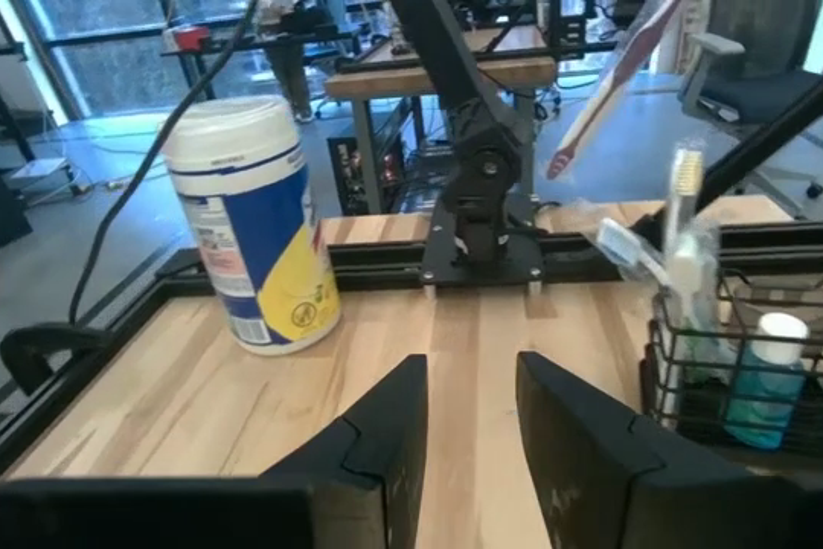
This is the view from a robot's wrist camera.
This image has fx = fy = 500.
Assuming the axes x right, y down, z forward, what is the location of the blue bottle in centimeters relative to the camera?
20.1, 6.2, 28.1
